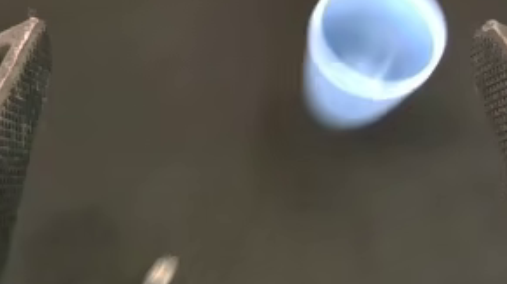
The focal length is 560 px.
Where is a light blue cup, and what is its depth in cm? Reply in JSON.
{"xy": [377, 23], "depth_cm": 36.4}
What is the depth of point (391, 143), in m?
0.406
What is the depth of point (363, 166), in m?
0.400
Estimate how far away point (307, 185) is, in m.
0.395
